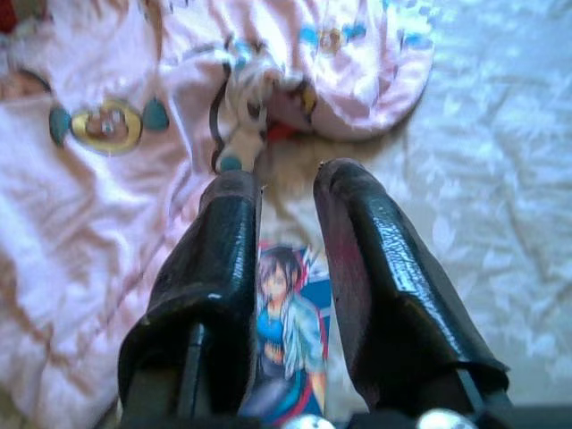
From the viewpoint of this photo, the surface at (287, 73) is 15.0 inches away.
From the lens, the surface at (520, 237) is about 15.3 inches away.
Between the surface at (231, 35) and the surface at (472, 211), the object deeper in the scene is the surface at (231, 35).
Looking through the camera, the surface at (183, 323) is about 2.7 inches away.
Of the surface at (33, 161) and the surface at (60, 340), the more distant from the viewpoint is the surface at (33, 161).
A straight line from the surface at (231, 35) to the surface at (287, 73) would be 9.3 inches long.
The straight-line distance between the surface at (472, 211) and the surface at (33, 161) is 19.0 inches.
